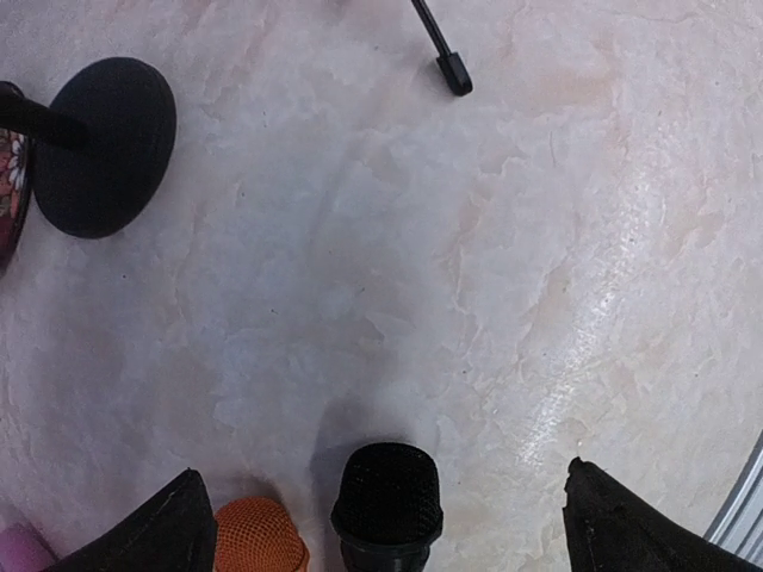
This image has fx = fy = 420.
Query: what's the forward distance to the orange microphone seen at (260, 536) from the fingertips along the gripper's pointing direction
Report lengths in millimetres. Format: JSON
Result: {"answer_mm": 37}
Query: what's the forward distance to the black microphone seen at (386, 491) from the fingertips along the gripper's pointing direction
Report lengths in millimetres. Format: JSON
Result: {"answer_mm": 44}
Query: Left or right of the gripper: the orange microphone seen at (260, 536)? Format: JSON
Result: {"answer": "left"}
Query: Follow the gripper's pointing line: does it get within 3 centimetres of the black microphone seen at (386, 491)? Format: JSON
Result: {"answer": false}
